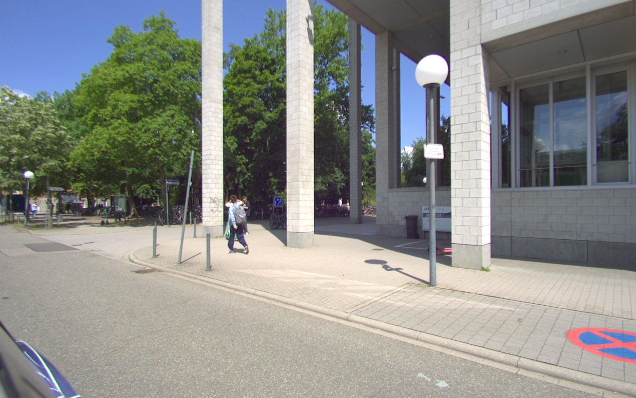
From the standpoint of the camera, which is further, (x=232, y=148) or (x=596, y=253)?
(x=232, y=148)

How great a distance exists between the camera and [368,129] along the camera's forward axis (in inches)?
1273

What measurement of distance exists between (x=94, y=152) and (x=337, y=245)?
16.2 metres

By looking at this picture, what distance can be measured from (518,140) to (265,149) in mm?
23247

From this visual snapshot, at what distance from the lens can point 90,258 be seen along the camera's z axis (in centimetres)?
985

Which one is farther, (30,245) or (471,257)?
(30,245)

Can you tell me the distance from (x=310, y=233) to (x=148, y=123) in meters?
14.6

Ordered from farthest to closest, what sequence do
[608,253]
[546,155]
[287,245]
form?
[287,245] → [546,155] → [608,253]

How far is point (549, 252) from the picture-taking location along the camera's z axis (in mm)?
8571

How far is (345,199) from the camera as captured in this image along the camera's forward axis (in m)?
55.4

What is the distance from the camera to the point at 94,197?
6403 cm

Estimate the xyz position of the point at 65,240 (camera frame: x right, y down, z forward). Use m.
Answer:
(-11.42, 1.84, 15.20)

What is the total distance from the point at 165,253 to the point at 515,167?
10.6m

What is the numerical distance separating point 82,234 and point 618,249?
21.8m

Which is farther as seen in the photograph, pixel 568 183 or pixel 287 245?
pixel 287 245

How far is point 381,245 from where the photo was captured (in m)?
11.4

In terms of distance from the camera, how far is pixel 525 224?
8.96 m

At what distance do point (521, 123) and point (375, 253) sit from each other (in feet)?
17.6

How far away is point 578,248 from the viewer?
8.21 meters

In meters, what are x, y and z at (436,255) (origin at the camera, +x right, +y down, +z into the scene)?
(3.09, 1.44, 8.88)

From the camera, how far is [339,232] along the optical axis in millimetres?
15816

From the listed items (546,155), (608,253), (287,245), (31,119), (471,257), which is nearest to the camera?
(471,257)

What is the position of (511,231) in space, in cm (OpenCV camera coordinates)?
(518, 85, 914)
